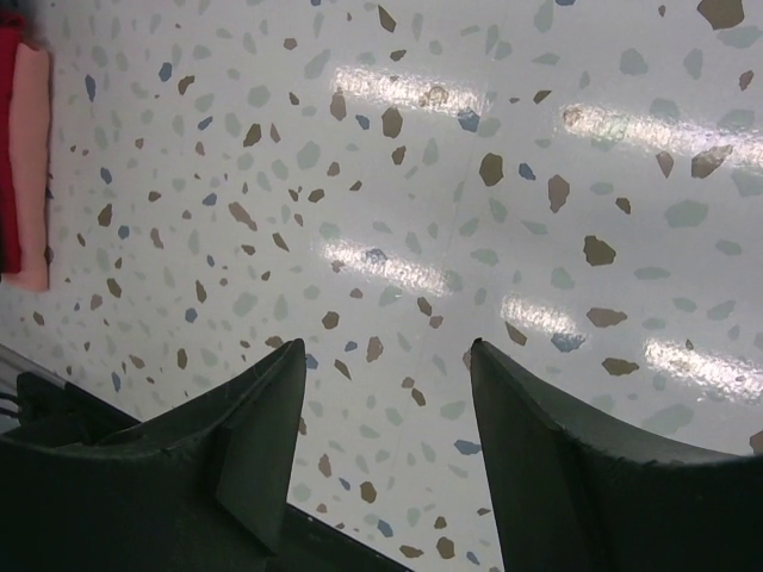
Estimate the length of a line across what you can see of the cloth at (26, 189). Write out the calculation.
Actual size ≈ 22.6 cm
Endpoints: (25, 288), (29, 45)
Apparent size = √((29 - 25)² + (288 - 45)²) = 243 px
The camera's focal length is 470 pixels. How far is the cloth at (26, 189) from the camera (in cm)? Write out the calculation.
Distance = focal length × actual size / apparent size = 470 × 22.6 / 243 = 43.7 cm
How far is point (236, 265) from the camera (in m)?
0.372
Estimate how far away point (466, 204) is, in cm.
28.9
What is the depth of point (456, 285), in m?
0.303
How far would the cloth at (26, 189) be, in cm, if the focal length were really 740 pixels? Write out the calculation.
Distance = focal length × actual size / apparent size = 740 × 22.6 / 243 = 68.8 cm
